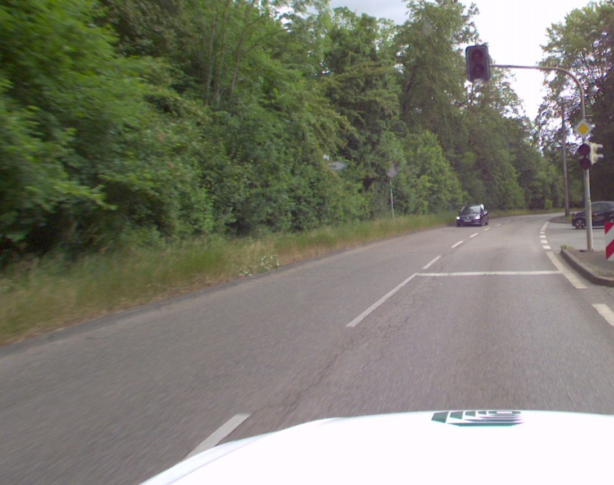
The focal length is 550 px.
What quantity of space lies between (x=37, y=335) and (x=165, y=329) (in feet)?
4.27

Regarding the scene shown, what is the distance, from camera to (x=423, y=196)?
1352 inches

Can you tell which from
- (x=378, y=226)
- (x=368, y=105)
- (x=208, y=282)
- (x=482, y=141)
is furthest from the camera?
(x=482, y=141)

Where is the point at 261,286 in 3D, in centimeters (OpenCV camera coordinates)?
(-74, 85, 1170)

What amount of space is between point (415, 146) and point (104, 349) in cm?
3328

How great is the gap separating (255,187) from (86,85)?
661cm

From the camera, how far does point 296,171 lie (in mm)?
18489

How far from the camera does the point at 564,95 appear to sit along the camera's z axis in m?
50.7

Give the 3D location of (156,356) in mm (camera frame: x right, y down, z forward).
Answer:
(-1444, 1159, 6568)

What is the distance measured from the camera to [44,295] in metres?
8.02

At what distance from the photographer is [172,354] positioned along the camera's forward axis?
657cm

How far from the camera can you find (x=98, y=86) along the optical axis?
10051 millimetres

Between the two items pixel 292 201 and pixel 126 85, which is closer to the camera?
pixel 126 85

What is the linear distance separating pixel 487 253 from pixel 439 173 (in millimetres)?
21819

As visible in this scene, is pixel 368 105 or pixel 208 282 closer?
pixel 208 282

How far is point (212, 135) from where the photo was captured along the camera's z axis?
51.5ft

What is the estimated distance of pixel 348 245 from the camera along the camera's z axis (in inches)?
766

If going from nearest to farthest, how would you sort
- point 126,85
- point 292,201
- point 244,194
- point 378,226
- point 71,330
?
point 71,330
point 126,85
point 244,194
point 292,201
point 378,226

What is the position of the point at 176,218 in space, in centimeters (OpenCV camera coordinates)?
(-247, -54, 1262)

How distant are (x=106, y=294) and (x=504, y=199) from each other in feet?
206

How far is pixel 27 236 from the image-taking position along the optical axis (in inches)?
350

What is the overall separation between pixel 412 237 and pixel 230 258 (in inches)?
626

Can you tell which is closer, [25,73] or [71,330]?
[71,330]
